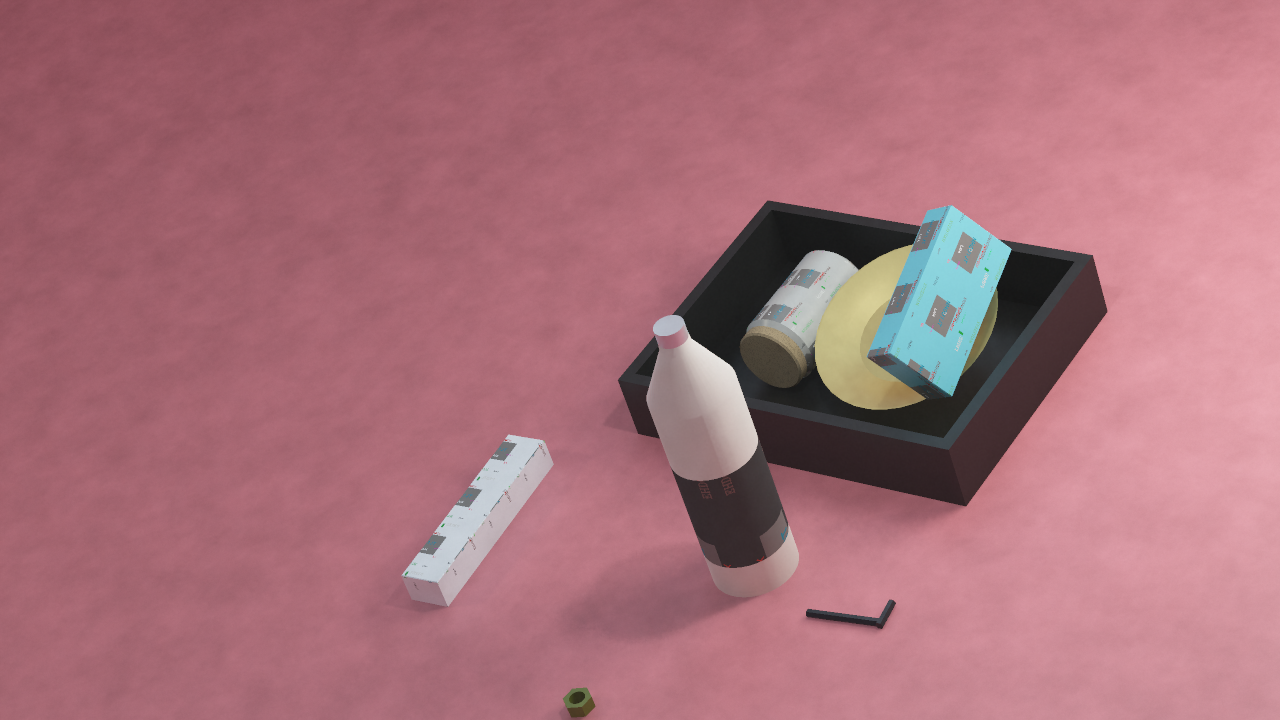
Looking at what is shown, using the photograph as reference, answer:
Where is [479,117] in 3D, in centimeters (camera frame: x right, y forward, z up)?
(-19.2, 420.5, 29.0)

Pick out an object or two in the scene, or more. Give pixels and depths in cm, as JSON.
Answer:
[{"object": "box", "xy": [939, 303], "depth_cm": 346.0}, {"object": "hex key", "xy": [854, 618], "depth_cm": 333.8}]

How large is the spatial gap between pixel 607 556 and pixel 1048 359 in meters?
0.482

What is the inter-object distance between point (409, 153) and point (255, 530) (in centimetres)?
64.9

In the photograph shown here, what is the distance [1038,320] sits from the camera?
11.457ft

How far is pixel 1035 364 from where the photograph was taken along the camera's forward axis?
3.489 m

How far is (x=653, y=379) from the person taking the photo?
3.293 meters

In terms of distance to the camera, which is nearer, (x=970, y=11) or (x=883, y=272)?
(x=883, y=272)

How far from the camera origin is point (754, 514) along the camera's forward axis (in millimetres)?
3357

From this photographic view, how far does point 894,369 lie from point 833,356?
0.145 m

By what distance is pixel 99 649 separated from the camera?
3.639 meters

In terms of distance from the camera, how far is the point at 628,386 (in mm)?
3609

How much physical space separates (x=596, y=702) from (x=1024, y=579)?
42.4cm

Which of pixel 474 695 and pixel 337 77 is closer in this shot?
pixel 474 695

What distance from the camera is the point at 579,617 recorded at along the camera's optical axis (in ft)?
11.362

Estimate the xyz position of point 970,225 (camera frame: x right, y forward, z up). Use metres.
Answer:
(0.328, 3.491, 0.133)

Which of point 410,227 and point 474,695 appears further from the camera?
point 410,227

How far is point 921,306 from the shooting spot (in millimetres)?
3448
